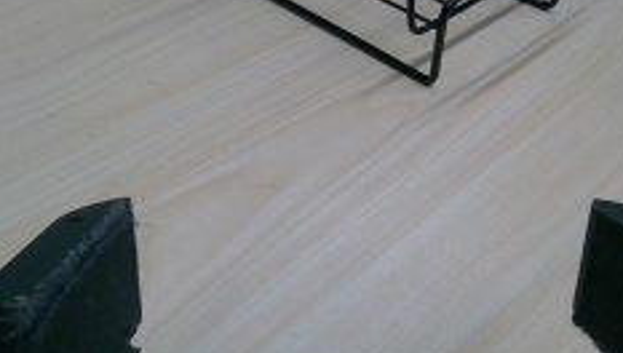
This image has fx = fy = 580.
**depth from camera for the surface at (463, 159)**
Around 0.246 meters.

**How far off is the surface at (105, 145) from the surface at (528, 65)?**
It's about 0.207 meters.

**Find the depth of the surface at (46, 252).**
Maybe 0.077 meters.

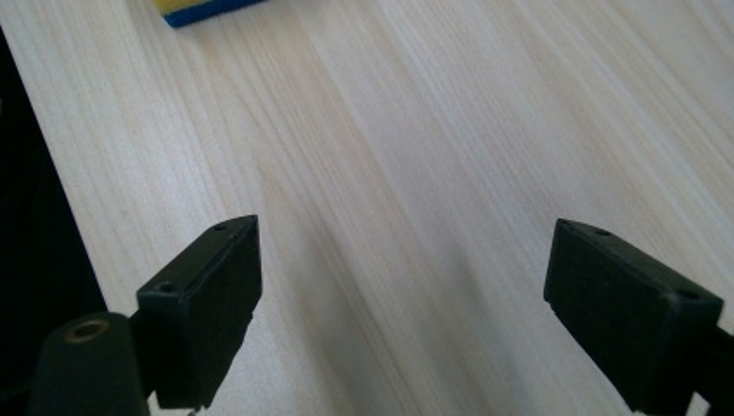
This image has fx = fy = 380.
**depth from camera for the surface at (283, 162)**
Around 0.141 meters.

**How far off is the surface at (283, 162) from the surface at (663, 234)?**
It's about 0.141 meters.

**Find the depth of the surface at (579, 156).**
Maybe 0.140 meters.

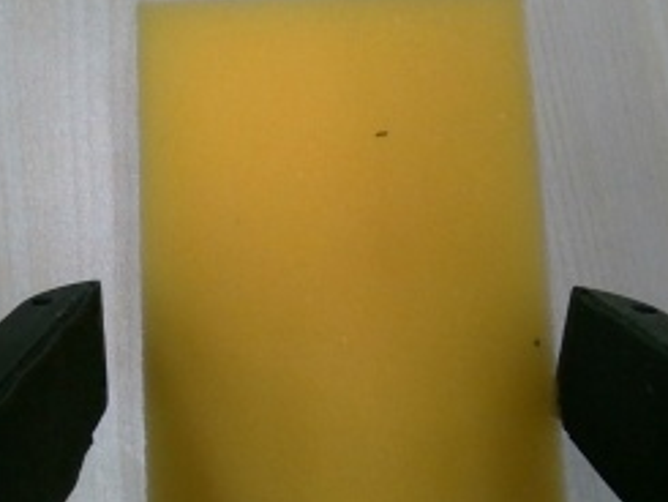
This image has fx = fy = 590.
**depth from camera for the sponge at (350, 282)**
Around 0.081 meters.

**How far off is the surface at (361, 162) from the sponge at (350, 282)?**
It's about 0.016 meters.

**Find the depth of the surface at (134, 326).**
Maybe 0.133 meters.

